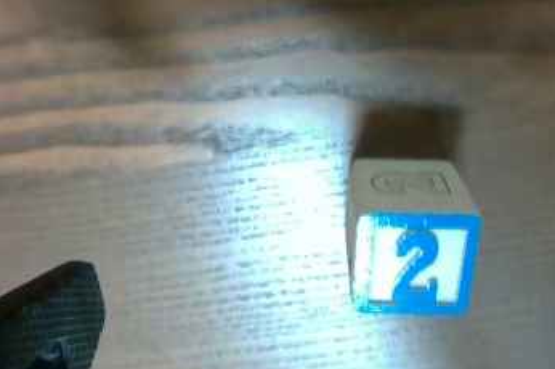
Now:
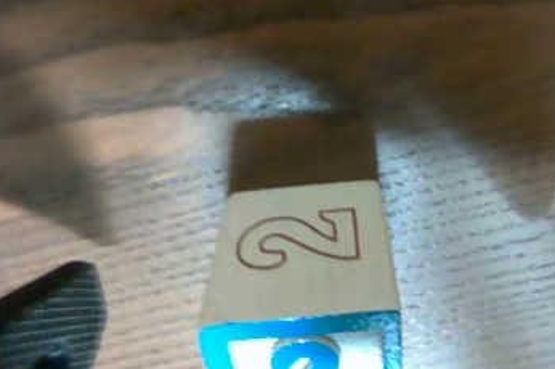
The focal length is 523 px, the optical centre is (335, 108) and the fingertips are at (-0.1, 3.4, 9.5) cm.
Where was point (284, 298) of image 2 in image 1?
[409, 205]
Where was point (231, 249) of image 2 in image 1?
[366, 183]
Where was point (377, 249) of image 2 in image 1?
[460, 191]
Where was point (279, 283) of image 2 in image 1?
[403, 199]
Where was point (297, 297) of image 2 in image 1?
[417, 206]
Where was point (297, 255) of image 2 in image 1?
[411, 189]
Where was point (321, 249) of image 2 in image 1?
[425, 188]
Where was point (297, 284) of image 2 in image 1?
[414, 201]
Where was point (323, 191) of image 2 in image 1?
[420, 163]
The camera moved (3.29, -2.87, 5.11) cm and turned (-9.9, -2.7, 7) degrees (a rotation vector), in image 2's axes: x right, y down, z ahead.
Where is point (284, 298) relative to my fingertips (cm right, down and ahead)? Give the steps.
In image 1: (409, 205)
Lens distortion: small
Corrected for the turn = (409, 205) rotated by (9.9, 2.7, -7) degrees = (439, 103)
Parallax in y = 103 - 298 = -195 px
Pixels from centre = 103 - 108 = -5 px
Depth = (focal length * move down - pixels from centre * move ahead) / parallax = (523 * (-2.87) - (-5) * 5.11) / (-195) = (-1501.01 - (-25.55)) / (-195) = -1475.46 / (-195) = 7.6 cm
Right of the camera = (x - centre x) * depth / focal length = (284 - 335) * 7.6 / 523 = -0.7 cm
Down from the camera = (y - centre y) * depth / focal length = (298 - 108) * 7.6 / 523 = 2.8 cm
From the fingertips = (right, down, depth) - fingertips = (-0.7, 2.8, 7.6) - (-0.1, 3.4, 9.5) = (-0.6, -0.6, -1.9) cm
Between the fingers? maybe
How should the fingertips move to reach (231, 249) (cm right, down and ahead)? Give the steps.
In image 1: (366, 183)
Lens distortion: small
Corrected for the turn = (366, 183) rotated by (9.9, 2.7, -7) degrees = (394, 87)
Parallax in x = 394 - 231 = 163 px
Pixels from centre = 394 - 335 = 59 px
Depth = (focal length * move right - pixels from centre * move ahead) / parallax = (523 * 3.29 - 59 * 5.11) / 163 = (1720.67 - 301.49) / 163 = 1419.18 / 163 = 8.7 cm
Right of the camera = (x - centre x) * depth / focal length = (231 - 335) * 8.7 / 523 = -1.7 cm
Down from the camera = (y - centre y) * depth / focal length = (249 - 108) * 8.7 / 523 = 2.3 cm
From the fingertips = (right, down, depth) - fingertips = (-1.7, 2.3, 8.7) - (-0.1, 3.4, 9.5) = (-1.6, -1.1, -0.8) cm
Between the fingers? maybe
